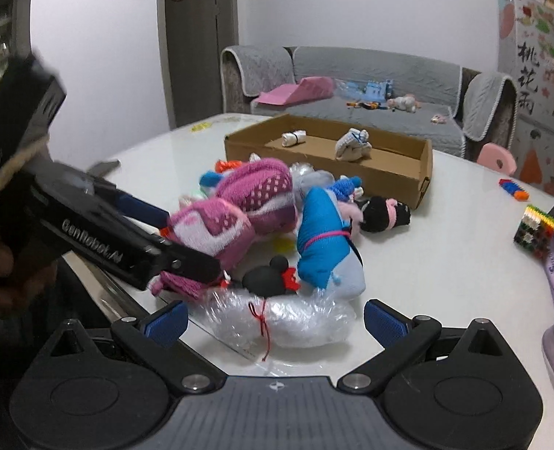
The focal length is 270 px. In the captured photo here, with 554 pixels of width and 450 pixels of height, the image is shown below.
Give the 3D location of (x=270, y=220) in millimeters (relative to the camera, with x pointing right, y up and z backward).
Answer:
(-5, 4, -224)

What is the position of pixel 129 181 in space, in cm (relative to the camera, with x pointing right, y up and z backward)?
(-26.4, 8.1, -43.6)

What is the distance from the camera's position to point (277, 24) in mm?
1705

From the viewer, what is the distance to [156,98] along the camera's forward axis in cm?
149.4

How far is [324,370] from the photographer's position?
0.543ft

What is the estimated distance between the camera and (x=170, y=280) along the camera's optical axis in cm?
19.3

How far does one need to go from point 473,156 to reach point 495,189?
0.759m

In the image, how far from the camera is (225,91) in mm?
1529

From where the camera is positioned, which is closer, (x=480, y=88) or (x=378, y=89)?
(x=480, y=88)

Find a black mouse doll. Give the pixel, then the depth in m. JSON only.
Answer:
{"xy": [268, 275], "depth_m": 0.197}

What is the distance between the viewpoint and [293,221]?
240mm

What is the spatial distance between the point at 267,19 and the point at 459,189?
2088mm

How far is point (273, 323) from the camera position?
0.549 ft

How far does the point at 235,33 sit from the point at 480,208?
223.4cm

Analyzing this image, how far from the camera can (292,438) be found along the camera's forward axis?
3.8 cm

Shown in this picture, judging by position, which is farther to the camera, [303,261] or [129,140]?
[129,140]

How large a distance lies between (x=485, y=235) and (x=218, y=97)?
236.5cm
